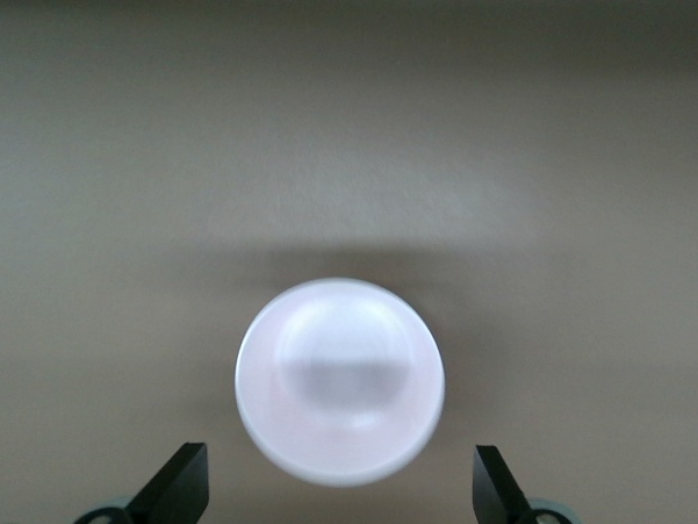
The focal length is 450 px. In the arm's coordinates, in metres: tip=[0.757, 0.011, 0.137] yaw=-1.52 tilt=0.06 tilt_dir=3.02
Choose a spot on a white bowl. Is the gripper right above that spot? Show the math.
White bowl: pixel (339, 377)
Where the gripper would land: (357, 347)
Gap right in the picture ≈ -0.012 m
Gap up in the picture ≈ -0.020 m
Picture right, in the arm's axes = (cos(yaw), sin(yaw)) = (cos(-1.52), sin(-1.52)) = (0.051, -0.999)
Picture up, in the arm's axes = (-sin(yaw), cos(yaw)) = (0.999, 0.051)
Move = gap right × picture right + gap up × picture up = -0.012 × (0.051, -0.999) + (-0.020) × (0.999, 0.051) = (-0.021, 0.011) m
Goal = tip + move = (0.757, 0.011) + (-0.021, 0.011) = (0.736, 0.022) m
Length of the move = √((-0.021)² + 0.011²) = 0.024 m
Lined up (within 0.02 m)? 0.024 ≥ 0.02, so no
